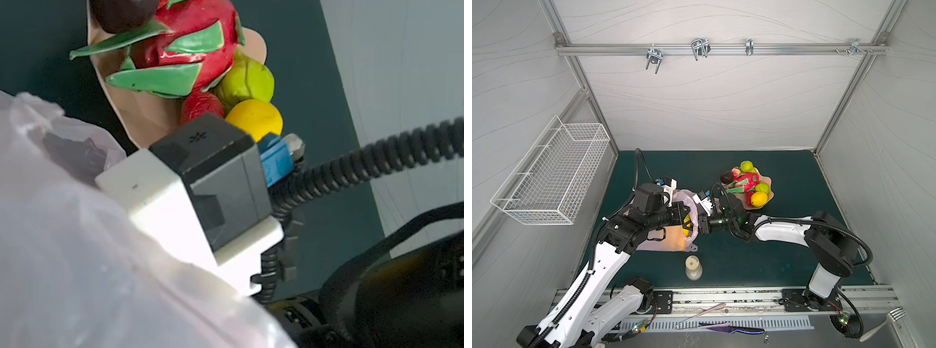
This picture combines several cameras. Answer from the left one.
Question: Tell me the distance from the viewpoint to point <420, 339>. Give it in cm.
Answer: 15.8

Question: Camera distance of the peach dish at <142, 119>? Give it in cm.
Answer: 37.5

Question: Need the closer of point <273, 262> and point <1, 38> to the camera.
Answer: point <273, 262>

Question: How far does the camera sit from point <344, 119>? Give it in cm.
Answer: 74.4

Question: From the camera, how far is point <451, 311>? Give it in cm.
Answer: 14.9

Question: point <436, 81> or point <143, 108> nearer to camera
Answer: point <143, 108>

